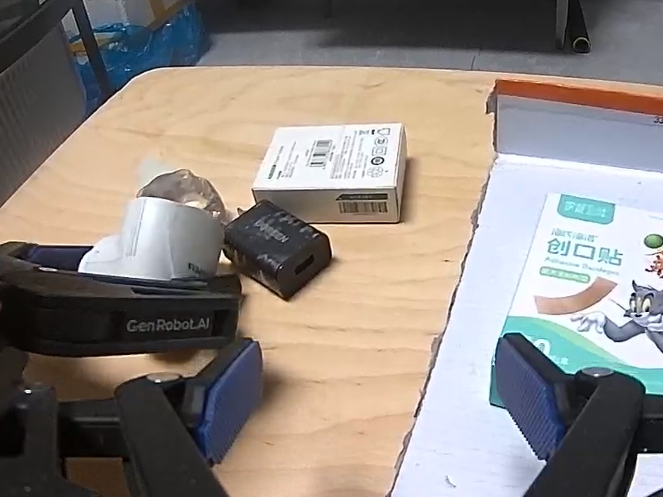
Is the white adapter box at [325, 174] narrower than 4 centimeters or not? no
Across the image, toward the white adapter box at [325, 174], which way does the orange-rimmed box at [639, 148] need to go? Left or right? left
